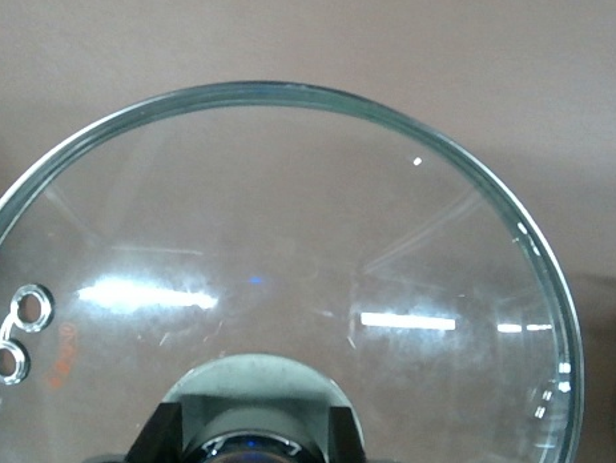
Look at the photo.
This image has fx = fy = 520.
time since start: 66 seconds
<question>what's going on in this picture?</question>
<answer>a close view of a round, see-through glass piece with a shiny rim, with dark gripper parts at the bottom and a plain brownish surface behind it.</answer>
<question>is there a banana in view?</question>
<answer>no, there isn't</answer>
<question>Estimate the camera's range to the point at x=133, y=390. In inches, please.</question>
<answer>7.3</answer>
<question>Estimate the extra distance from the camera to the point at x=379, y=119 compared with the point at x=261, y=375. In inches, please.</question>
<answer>1.3</answer>
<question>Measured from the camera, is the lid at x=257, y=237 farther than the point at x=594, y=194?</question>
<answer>no</answer>
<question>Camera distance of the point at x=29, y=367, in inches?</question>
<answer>7.1</answer>
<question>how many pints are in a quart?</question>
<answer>there are 2 pints in a quart.</answer>
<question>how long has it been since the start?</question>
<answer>66 seconds</answer>
